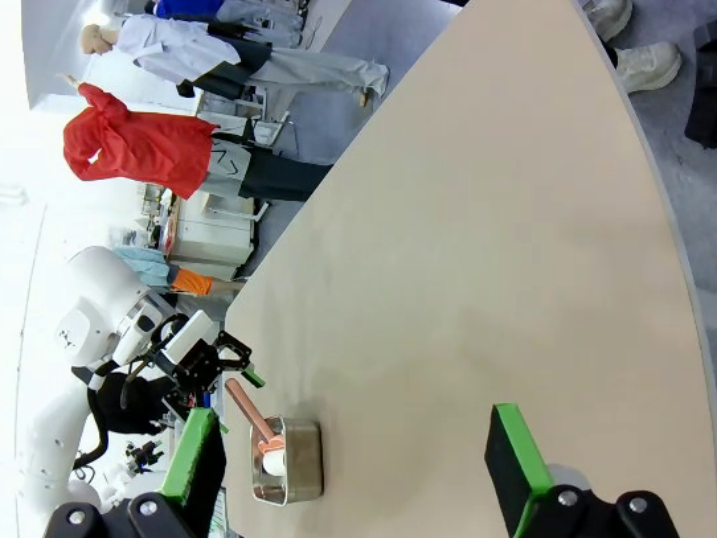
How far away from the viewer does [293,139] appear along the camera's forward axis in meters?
3.872

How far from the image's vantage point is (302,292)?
2.468 feet

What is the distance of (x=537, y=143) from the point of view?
0.338 meters

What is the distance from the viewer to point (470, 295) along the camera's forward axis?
391 mm

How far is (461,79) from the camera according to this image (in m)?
0.437

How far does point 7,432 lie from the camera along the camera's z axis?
3.358 metres

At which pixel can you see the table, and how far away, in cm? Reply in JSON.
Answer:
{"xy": [509, 233], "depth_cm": 35.6}

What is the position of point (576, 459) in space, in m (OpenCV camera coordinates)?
(0.140, 0.121, 0.267)

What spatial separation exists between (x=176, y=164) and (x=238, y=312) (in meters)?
1.323

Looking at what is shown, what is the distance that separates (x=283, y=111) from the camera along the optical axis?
4.256 m

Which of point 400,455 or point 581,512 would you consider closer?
point 581,512

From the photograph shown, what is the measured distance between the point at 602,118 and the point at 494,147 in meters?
0.113

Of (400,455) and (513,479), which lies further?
(400,455)

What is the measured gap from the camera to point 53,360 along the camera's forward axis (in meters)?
3.816

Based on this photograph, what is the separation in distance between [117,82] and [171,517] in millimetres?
5085

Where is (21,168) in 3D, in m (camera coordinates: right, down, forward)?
(-3.468, -1.084, 3.996)

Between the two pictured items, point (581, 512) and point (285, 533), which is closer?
point (581, 512)

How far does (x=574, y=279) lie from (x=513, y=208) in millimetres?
85
